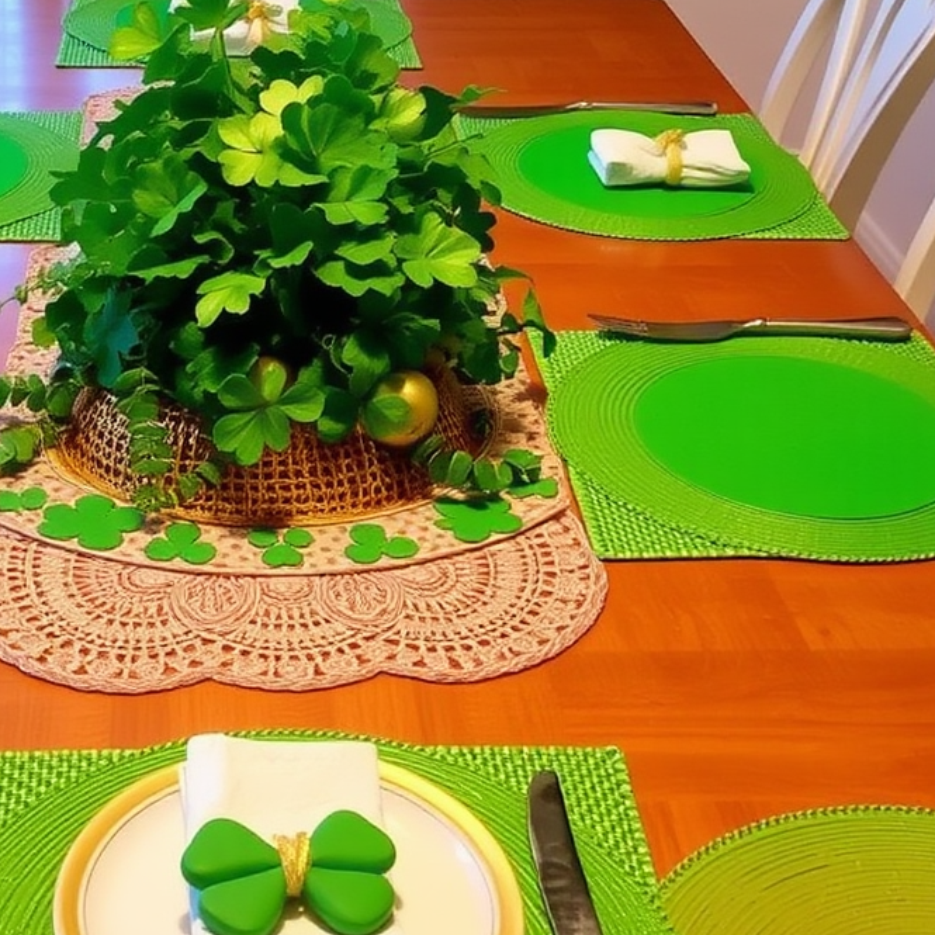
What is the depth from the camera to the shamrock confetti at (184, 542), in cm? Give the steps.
Edge pixels: (145, 547), (214, 553)
Actual size across the view ≈ 4.3 cm
Size in the image = √((214 - 145)² + (553 - 547)²) = 69 px
Focal length ≈ 1760 px
Distance from the camera = focal length × actual size / size in the image = 1760 × 4.3 / 69 = 109.7 cm
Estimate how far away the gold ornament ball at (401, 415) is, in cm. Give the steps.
Edge pixels: (401, 373), (401, 450)
Actual size across the view ≈ 4.8 cm
Size in the image = 450 - 373 = 77 px
Distance from the camera = focal length × actual size / size in the image = 1760 × 4.8 / 77 = 109.7 cm
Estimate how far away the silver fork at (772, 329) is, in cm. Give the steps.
Edge pixels: (594, 329), (911, 330)
Actual size across the view ≈ 24.2 cm
Size in the image = √((911 - 594)² + (330 - 329)²) = 317 px
Distance from the camera = focal length × actual size / size in the image = 1760 × 24.2 / 317 = 134.4 cm
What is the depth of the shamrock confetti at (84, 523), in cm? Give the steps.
Edge pixels: (48, 506), (134, 532)
Actual size across the view ≈ 5.6 cm
Size in the image = √((134 - 48)² + (532 - 506)²) = 90 px
Distance from the camera = focal length × actual size / size in the image = 1760 × 5.6 / 90 = 109.5 cm
